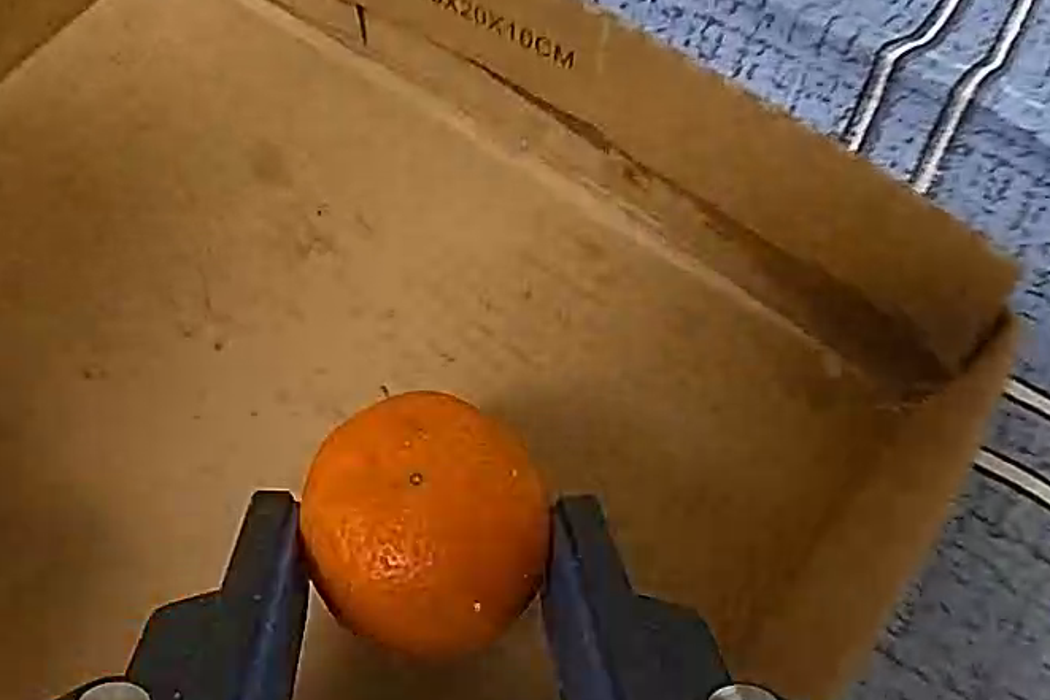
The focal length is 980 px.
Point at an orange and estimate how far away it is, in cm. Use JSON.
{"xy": [424, 515], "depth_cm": 10.6}
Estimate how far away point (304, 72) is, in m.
0.194
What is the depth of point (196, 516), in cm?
14.8
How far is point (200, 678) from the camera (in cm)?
8.1
